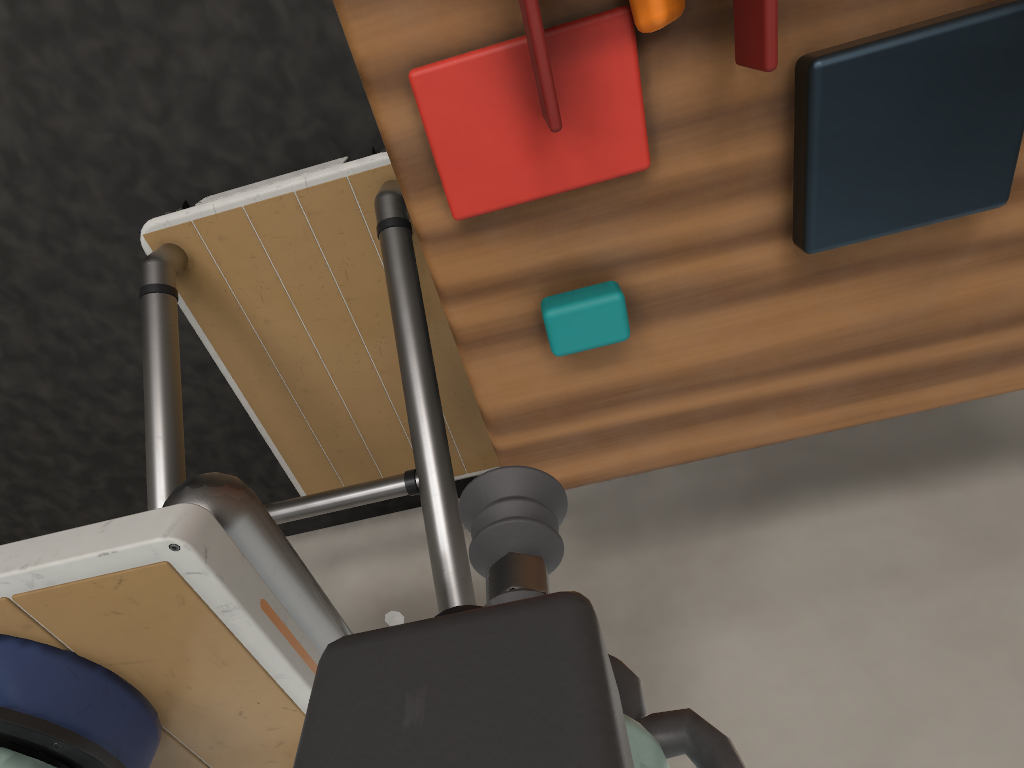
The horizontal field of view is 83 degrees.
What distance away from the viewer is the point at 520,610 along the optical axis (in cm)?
6.2

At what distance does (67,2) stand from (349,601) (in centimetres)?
127.6

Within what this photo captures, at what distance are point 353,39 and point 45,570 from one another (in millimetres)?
320

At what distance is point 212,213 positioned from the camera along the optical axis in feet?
3.298

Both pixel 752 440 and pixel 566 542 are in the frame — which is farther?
pixel 566 542

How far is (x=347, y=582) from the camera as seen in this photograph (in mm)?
1448

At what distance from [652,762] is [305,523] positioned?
1.690m

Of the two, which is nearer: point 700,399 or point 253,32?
point 700,399

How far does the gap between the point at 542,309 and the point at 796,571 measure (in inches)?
40.82

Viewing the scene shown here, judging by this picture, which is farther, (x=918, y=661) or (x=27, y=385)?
(x=27, y=385)

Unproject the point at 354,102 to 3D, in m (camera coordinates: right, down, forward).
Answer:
(-0.284, -0.507, 1.046)

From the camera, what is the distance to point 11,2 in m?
0.942

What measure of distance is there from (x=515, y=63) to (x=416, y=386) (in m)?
0.564

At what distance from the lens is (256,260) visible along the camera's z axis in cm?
105.3

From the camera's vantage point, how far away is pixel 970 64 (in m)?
0.326

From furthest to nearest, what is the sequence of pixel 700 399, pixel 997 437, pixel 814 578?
pixel 997 437 > pixel 814 578 > pixel 700 399

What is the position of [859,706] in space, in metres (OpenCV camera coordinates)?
(0.569, 0.529, 0.951)

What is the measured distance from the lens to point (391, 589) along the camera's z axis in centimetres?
139.5

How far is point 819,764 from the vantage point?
901 mm

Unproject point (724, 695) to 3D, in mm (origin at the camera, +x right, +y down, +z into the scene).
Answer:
(372, 545, 1016)

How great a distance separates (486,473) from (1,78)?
135.1 centimetres

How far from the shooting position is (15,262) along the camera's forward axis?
1.177m

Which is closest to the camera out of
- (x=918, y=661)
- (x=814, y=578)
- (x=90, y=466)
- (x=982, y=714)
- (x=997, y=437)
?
(x=982, y=714)
